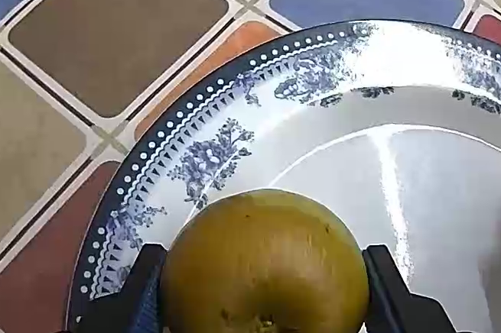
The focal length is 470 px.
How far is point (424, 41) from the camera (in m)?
0.167
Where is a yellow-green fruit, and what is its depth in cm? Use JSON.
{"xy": [262, 278], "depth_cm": 8.6}
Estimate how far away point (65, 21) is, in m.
0.174
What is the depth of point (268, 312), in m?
0.086
